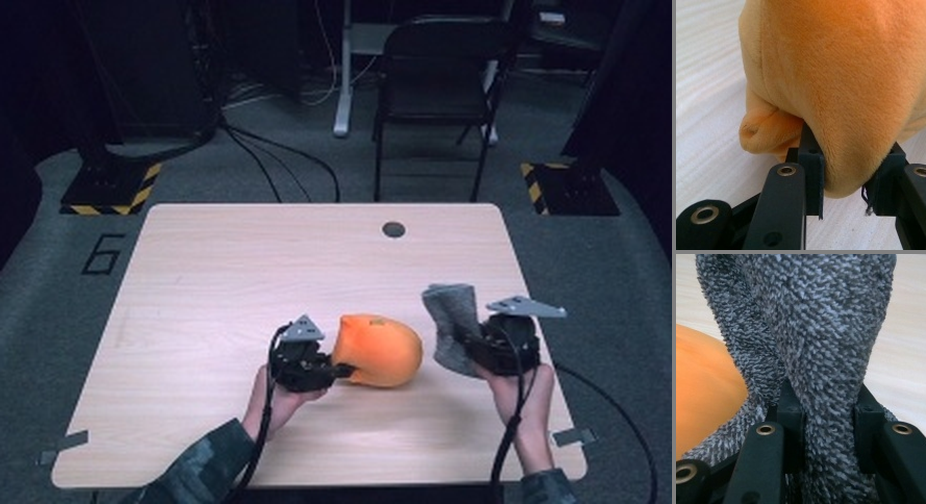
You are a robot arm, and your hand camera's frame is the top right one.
> Which has the lower depth value, the point at (677, 18) or the plush @ (861, 78)? Answer in a sentence.
The plush @ (861, 78) sits closer.
> Work out whether the point at (887, 61) or the point at (722, 135) is the more distant one. Answer in a sentence.
The farther one is the point at (722, 135).
> does the point at (709, 133) exceed 11 cm in distance from the camera
Yep
